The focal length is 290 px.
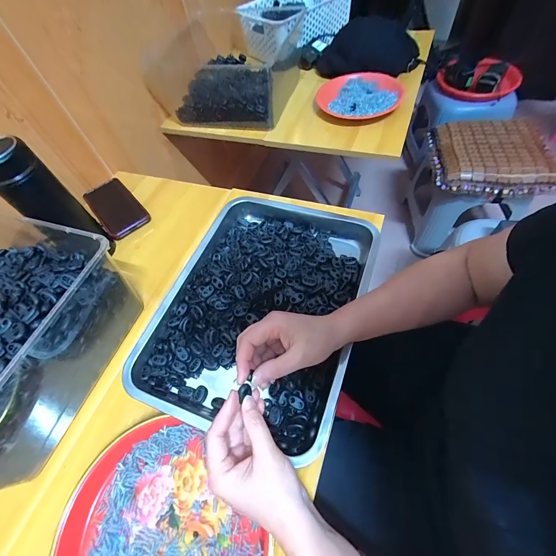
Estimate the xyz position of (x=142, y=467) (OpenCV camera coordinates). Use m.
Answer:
(-0.161, 0.225, 0.346)

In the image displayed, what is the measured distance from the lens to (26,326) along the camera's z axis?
1.070 ft

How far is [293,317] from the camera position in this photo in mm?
313

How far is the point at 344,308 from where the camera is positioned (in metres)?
0.350

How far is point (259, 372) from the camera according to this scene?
0.960 ft

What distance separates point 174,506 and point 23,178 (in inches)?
18.74

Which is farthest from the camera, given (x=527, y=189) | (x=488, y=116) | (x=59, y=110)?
(x=488, y=116)

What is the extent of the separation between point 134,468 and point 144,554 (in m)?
0.081

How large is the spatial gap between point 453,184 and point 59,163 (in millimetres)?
1093

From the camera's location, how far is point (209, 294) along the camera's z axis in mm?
426

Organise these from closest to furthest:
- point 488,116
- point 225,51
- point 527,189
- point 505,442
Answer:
point 505,442 → point 527,189 → point 225,51 → point 488,116

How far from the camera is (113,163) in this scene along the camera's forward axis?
2.619 feet

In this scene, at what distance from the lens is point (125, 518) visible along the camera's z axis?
32.4 centimetres

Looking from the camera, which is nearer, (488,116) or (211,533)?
(211,533)

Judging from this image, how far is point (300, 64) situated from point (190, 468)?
1.343m

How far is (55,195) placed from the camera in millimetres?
459

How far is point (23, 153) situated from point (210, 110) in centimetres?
46.6

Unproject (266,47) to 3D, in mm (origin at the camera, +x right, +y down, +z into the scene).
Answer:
(-46, -946, 1199)

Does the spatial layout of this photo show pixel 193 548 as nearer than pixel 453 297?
Yes

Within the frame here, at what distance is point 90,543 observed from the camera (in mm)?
316

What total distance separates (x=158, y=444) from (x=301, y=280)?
0.275 metres

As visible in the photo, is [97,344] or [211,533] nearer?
[211,533]

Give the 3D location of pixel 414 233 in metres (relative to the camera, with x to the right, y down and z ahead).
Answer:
(0.568, -0.185, 1.219)
